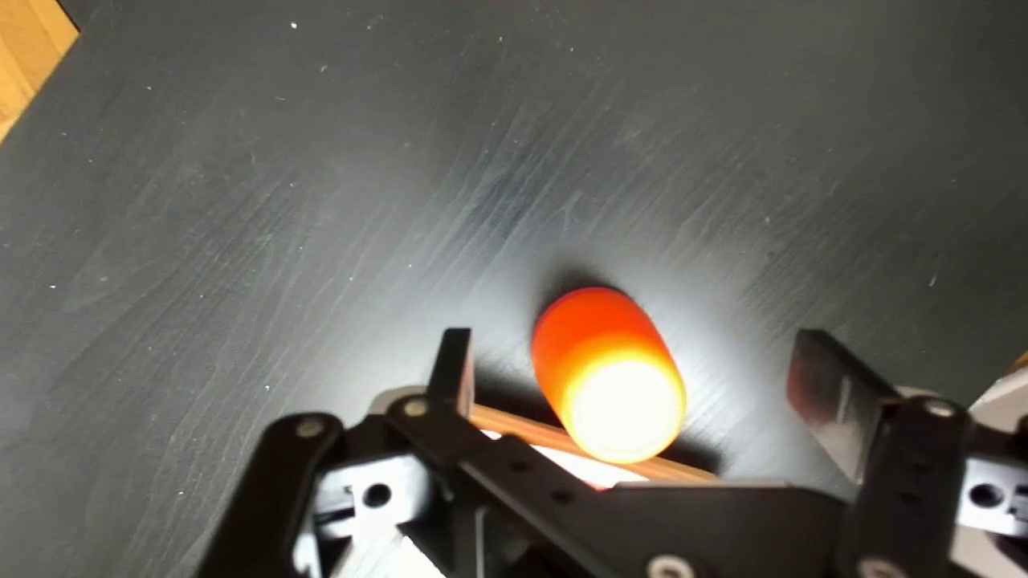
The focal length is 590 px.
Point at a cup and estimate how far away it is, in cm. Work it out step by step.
Location: (598, 337)
Edge pixels: (552, 408), (665, 344)
Apparent span = sqrt((665 - 552)**2 + (408 - 344)**2) = 130 px
Actual span ~ 6.2 cm
Depth = focal length * actual span / apparent span = 590 * 6.2 / 130 = 28.1 cm
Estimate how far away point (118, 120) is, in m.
0.34
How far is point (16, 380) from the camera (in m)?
0.36
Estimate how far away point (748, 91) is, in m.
0.35
